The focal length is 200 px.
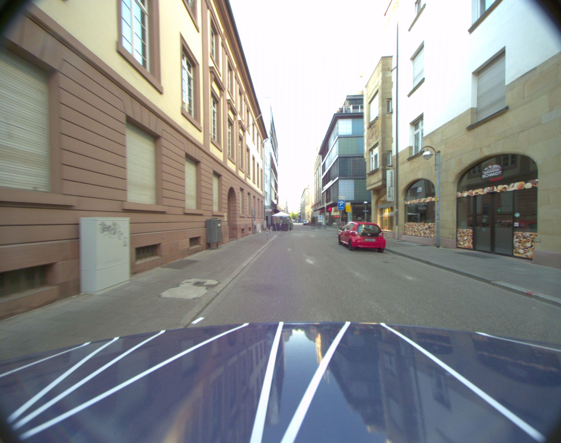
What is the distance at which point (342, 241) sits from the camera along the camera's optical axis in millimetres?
11122

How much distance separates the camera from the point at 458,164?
8470mm

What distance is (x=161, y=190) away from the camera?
6.23 metres

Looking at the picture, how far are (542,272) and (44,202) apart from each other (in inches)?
463

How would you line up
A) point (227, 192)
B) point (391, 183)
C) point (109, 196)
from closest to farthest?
point (109, 196)
point (227, 192)
point (391, 183)

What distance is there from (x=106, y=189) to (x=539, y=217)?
11.5 meters

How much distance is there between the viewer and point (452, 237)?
8.87 m

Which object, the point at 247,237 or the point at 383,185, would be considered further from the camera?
the point at 247,237

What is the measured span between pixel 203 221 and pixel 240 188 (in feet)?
23.2

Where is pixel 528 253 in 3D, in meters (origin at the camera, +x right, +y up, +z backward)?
(7.66, -0.91, -6.12)

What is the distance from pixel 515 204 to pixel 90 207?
11873 mm

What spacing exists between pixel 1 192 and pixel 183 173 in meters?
5.20

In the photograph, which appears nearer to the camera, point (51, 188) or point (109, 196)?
point (51, 188)

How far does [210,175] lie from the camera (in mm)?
9917

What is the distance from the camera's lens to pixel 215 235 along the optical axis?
30.1 feet

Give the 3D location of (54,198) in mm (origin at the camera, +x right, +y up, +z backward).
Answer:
(-3965, 447, -3438)

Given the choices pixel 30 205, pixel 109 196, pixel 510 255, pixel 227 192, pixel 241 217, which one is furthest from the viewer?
pixel 241 217

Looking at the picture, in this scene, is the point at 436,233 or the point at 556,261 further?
the point at 436,233

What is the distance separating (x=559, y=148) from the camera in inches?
207

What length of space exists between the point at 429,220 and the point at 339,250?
7225 mm

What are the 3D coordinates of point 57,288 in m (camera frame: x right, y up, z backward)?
(-3.89, -1.13, -3.41)

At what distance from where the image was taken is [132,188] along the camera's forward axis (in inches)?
212

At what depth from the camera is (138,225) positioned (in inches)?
207
